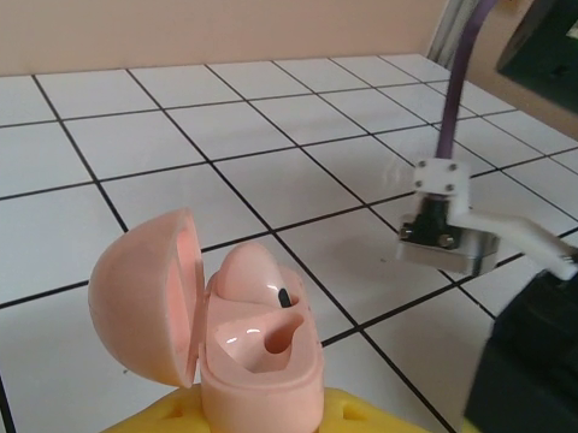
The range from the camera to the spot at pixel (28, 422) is 20.6 centimeters.
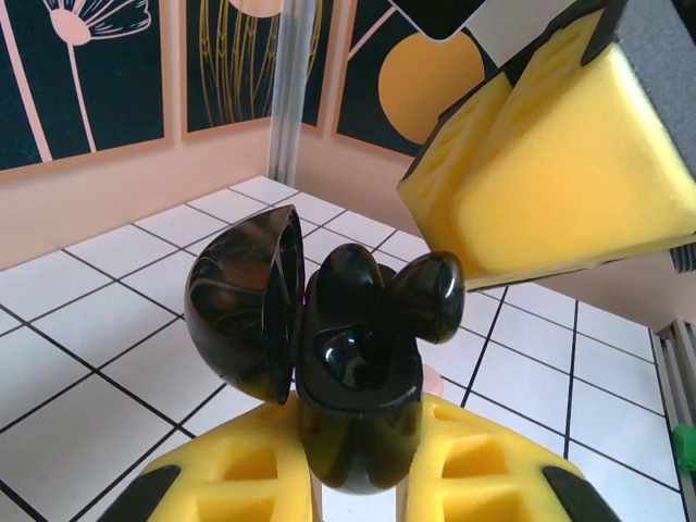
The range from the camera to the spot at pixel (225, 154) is 73.4 centimeters.
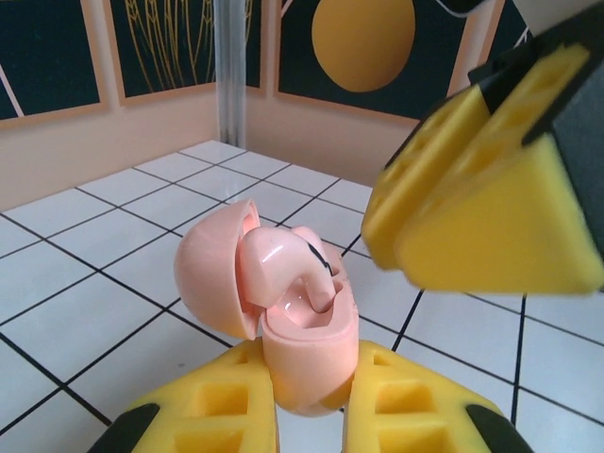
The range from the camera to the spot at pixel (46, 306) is 34.5 centimeters.
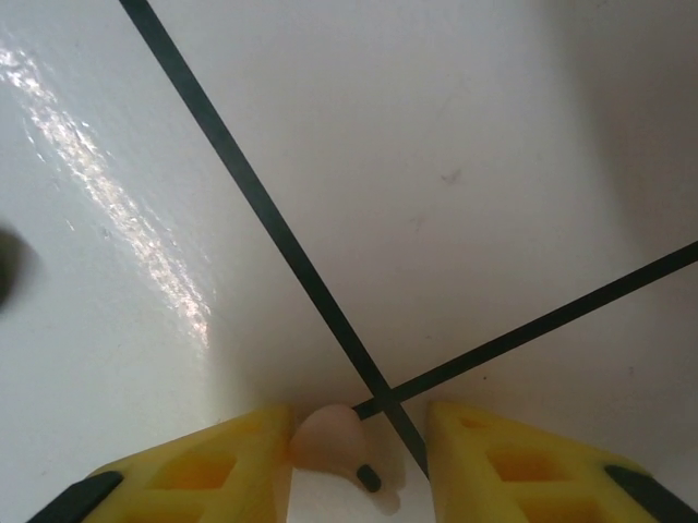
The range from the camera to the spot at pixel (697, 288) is 8.3 centimeters.
